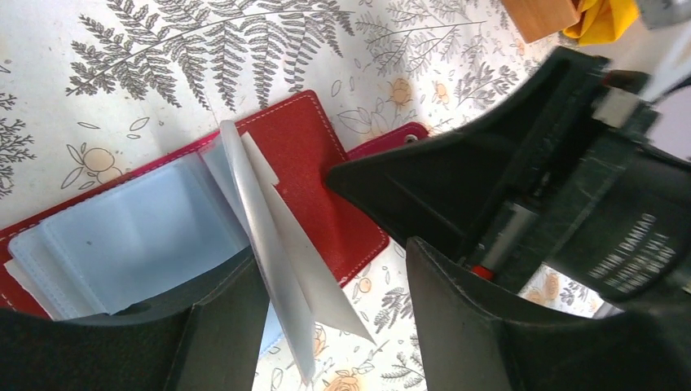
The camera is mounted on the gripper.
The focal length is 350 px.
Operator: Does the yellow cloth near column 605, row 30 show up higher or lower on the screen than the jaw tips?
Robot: higher
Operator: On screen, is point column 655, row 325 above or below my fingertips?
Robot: below
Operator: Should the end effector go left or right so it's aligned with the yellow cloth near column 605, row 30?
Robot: right
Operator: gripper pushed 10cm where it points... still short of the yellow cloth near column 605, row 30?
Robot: yes
